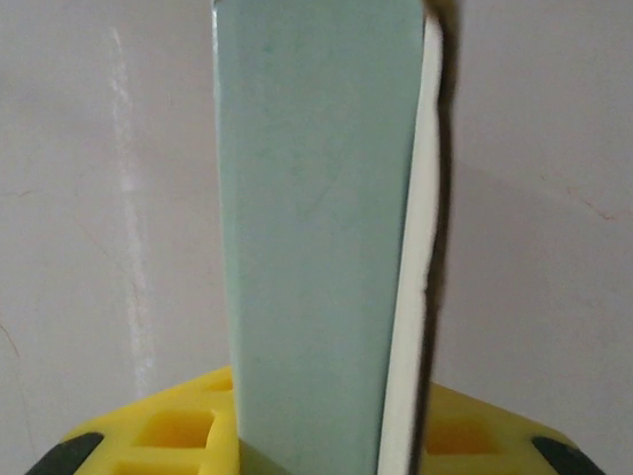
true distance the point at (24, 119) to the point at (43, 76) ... 2 centimetres
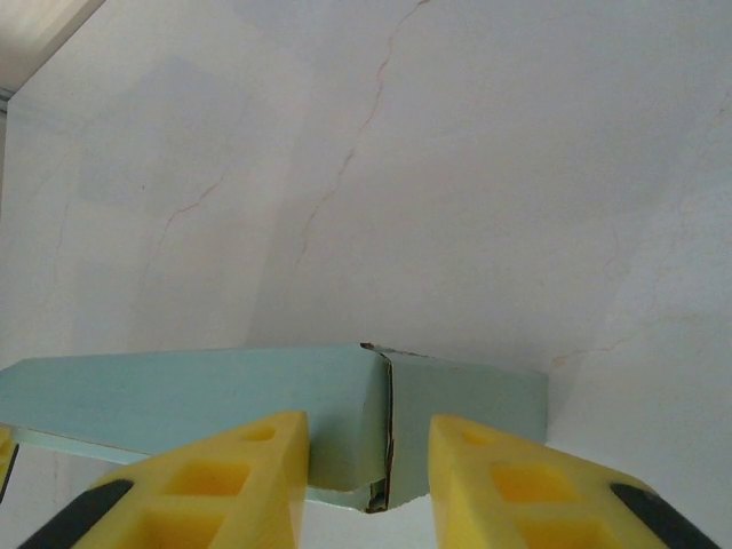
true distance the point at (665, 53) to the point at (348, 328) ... 20 centimetres
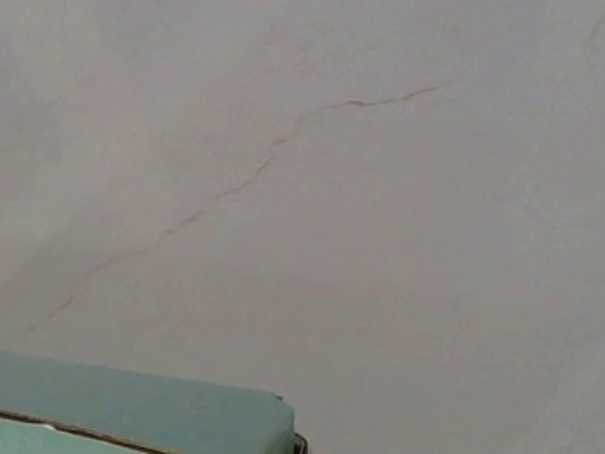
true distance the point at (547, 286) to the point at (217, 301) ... 13 centimetres
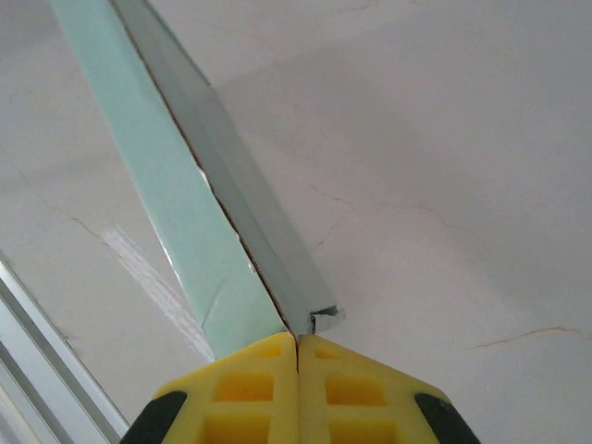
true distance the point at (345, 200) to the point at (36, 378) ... 27 centimetres
